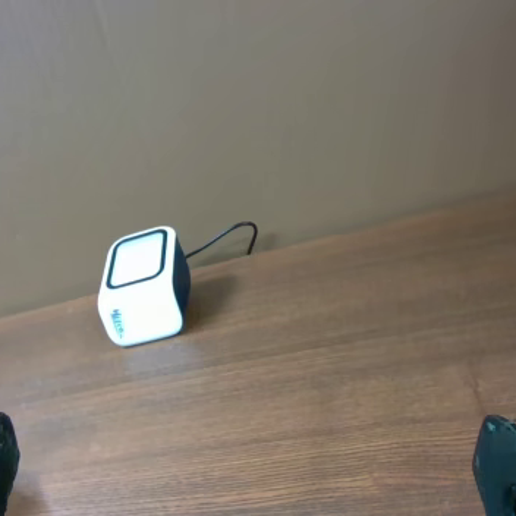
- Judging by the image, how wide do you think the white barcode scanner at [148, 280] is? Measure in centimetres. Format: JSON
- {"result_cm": 10.4}
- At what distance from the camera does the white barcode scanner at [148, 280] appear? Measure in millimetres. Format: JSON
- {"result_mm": 510}
